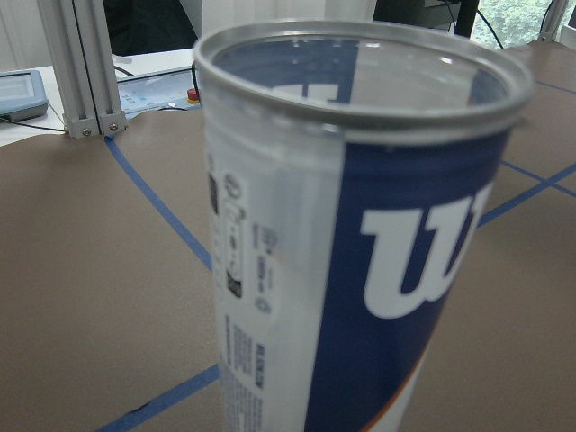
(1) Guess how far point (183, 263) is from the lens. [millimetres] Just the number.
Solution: 346
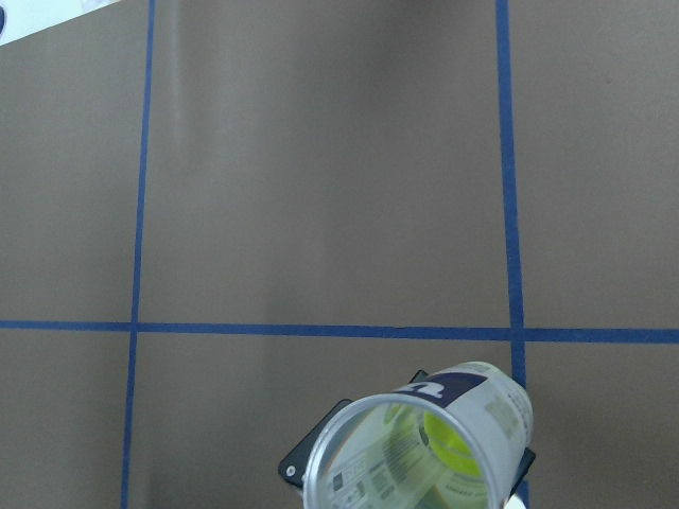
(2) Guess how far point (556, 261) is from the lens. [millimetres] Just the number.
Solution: 369
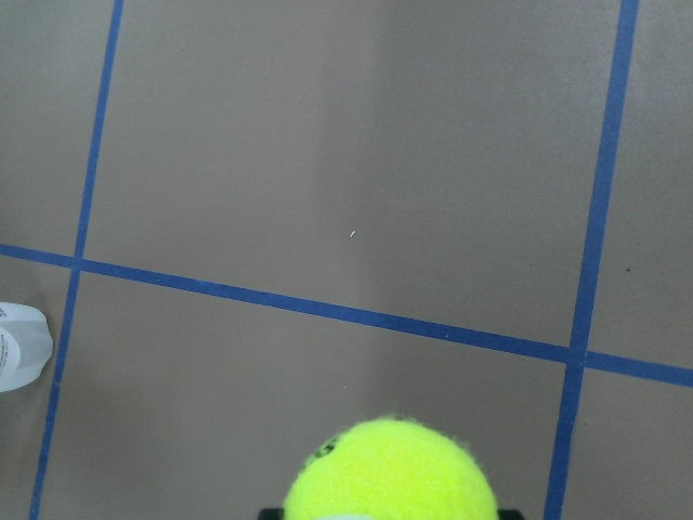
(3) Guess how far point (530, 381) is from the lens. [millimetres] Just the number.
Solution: 312
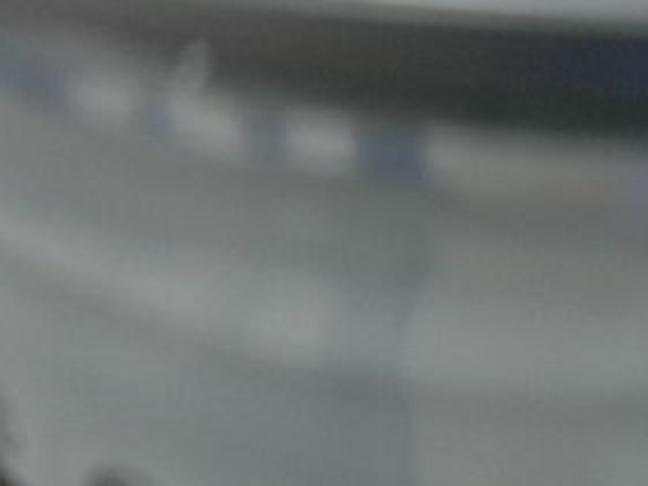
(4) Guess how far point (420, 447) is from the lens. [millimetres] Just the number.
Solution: 139
